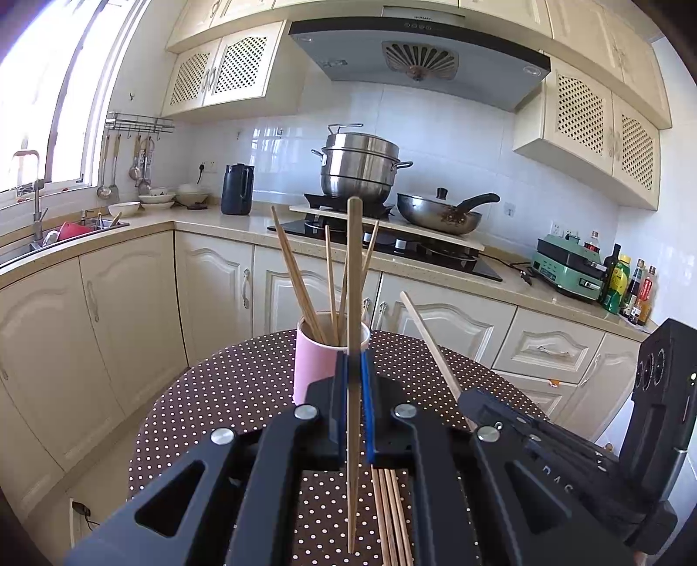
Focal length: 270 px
The range from the camera to the black kettle at pixel column 238, row 188 is 1038 mm.
The range from the camera to the steel pot at pixel column 359, row 167 is 845 mm.
The range from the camera to the green appliance at pixel column 571, row 265 is 714 mm.
The range from the camera to the round dotted table at pixel column 226, row 392 is 306 mm.
The range from the camera to pixel column 299, row 107 is 1149 mm.
